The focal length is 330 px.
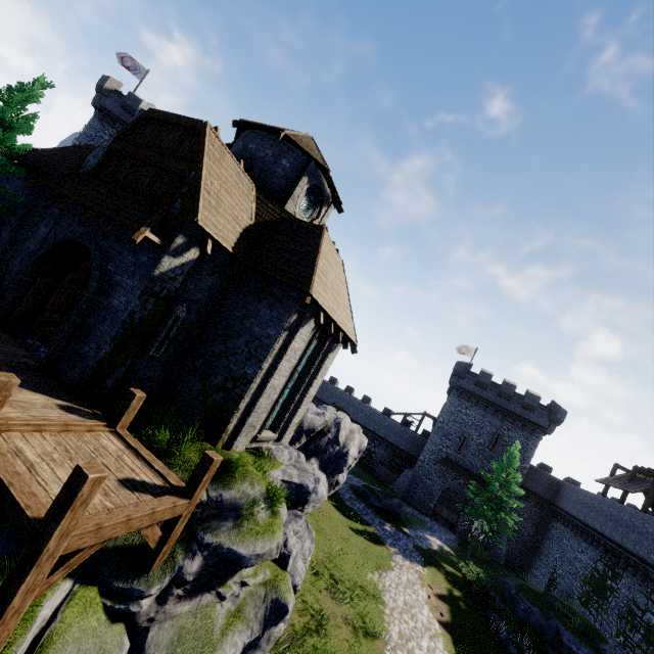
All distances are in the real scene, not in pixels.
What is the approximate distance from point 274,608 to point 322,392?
37292 mm

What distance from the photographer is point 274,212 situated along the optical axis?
44.5 feet

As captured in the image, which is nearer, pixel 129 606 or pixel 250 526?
pixel 129 606

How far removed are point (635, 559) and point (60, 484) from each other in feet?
100

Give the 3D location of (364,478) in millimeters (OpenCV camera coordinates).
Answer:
(3946, 16054, 34594)

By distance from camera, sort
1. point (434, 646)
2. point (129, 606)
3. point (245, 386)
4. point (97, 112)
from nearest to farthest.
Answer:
point (129, 606), point (245, 386), point (434, 646), point (97, 112)

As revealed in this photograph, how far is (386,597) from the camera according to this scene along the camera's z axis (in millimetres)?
15836

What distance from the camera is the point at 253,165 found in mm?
14055

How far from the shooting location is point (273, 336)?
1102cm

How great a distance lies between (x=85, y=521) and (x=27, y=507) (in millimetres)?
835

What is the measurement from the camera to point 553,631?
17.7m

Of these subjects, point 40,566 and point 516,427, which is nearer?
point 40,566

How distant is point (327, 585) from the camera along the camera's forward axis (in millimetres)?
13625

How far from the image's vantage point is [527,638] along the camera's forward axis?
1688 cm

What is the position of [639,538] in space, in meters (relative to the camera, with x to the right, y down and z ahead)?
(19.94, 13.48, 20.89)

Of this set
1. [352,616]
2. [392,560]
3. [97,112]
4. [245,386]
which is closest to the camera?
[245,386]

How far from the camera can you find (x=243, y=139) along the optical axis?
14734 millimetres

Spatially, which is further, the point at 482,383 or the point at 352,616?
the point at 482,383

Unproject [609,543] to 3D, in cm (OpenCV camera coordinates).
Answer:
(2024, 1548, 2342)

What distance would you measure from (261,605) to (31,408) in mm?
7890

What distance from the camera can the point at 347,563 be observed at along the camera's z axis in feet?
53.9

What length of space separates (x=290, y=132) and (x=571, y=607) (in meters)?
30.0

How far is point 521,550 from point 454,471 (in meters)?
10.6
